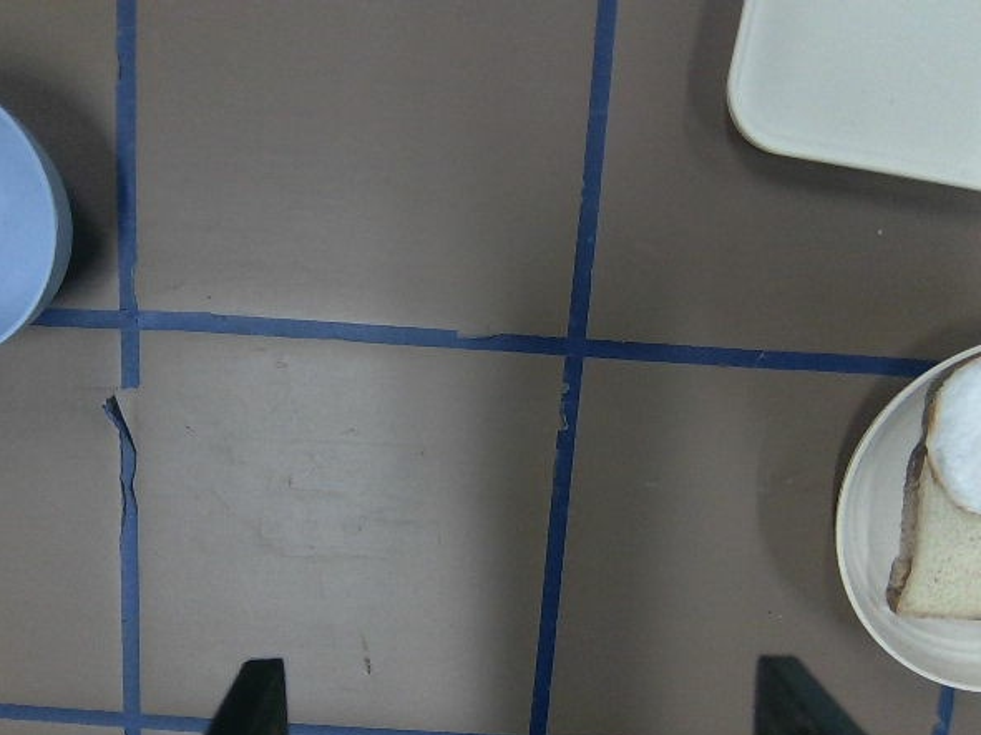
Which way should a virtual pan shift the view, right or left, so that the plate at (938, 647) drifts toward the centre?
[a] left [b] right
b
After mirroring the image left-to-right, is the plate at (938, 647) on the left or right side?
[a] right [b] left
b
